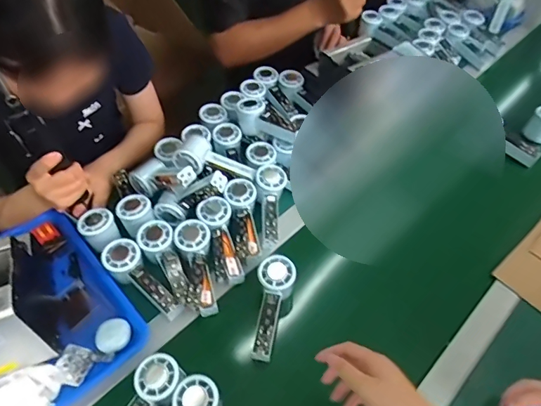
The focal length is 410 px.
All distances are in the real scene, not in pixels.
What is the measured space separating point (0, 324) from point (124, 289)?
18.5cm

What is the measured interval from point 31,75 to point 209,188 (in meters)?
0.29

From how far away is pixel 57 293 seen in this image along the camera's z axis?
0.65 m

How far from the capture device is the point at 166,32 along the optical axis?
1498mm

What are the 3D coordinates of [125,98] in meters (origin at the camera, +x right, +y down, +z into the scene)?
(-0.315, -0.226, 0.895)

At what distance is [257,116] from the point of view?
0.79 metres

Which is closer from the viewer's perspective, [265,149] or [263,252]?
[263,252]

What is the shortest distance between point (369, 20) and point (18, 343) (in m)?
1.03

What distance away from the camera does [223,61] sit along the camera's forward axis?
41.72 inches

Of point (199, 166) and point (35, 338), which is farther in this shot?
point (199, 166)

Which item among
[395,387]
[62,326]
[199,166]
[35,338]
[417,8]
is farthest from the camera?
[417,8]

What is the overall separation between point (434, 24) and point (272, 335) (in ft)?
2.98

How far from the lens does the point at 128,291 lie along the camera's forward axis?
65.2cm

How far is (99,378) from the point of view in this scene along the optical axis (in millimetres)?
584

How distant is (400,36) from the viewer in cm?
107.4

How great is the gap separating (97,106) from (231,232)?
0.40m

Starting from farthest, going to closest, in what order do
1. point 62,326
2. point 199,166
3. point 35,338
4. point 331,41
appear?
point 331,41 > point 199,166 > point 62,326 > point 35,338

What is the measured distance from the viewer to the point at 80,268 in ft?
2.21

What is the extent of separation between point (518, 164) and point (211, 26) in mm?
761

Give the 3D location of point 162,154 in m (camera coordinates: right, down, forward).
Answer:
(-0.202, -0.090, 0.773)

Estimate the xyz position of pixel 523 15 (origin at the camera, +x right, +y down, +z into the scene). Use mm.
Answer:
(718, -534, 1172)

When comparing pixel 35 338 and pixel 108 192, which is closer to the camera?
pixel 35 338

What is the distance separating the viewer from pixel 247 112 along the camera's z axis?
792 mm
